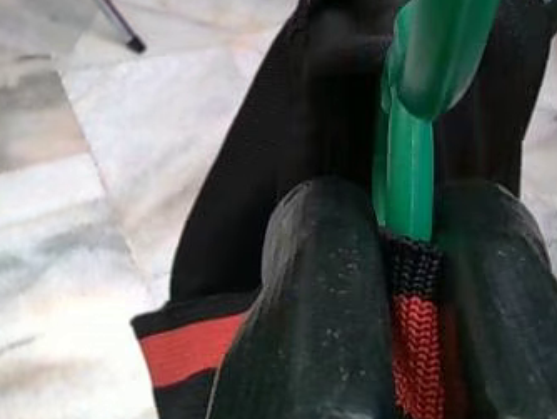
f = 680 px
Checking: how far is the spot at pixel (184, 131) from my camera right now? ~113.4cm
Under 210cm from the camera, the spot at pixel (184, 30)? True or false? true
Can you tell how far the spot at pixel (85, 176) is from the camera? ~108.7cm
